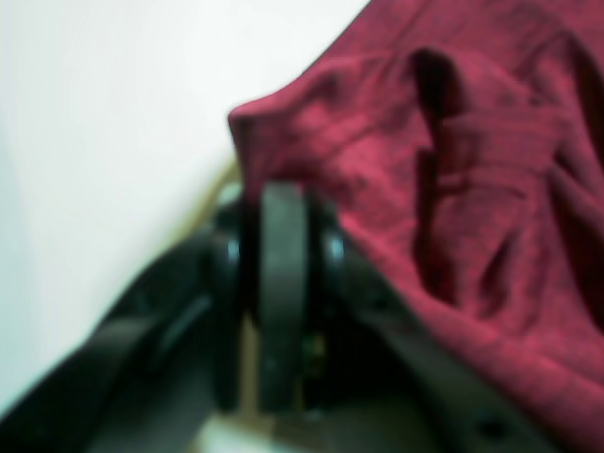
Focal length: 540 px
### If I'm looking through this camera, how far away is the spot at pixel (555, 70)?
Roughly 0.178 m.

### If you stretched a string from the spot at pixel (211, 122) straight to the spot at pixel (208, 14), how long would it be?
That's roughly 0.042 m.

### how far between the spot at pixel (555, 70) and the spot at pixel (172, 229)
It's about 0.131 m.

